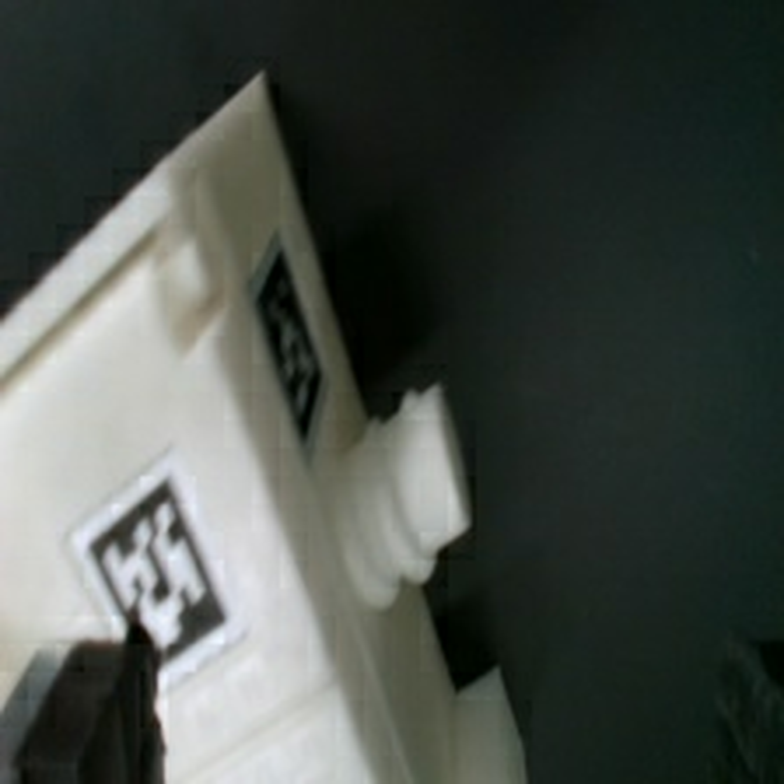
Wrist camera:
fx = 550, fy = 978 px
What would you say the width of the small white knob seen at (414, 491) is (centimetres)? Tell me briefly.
Maybe 2.8 cm.
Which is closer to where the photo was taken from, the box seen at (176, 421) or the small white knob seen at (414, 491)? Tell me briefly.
the box
